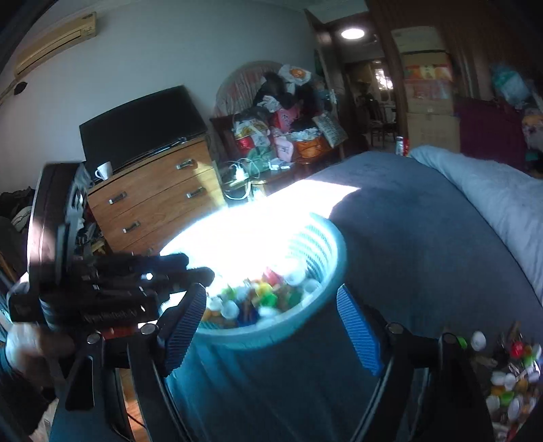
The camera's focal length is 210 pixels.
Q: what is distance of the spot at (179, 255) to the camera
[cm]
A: 19 cm
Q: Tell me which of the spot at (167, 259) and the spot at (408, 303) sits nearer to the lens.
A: The spot at (167, 259)
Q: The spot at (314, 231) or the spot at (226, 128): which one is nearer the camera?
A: The spot at (314, 231)
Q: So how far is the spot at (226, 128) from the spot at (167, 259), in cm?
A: 159 cm
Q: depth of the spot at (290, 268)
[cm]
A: 40 cm
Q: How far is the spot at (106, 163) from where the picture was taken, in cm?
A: 83 cm
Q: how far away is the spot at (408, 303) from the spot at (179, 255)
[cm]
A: 36 cm
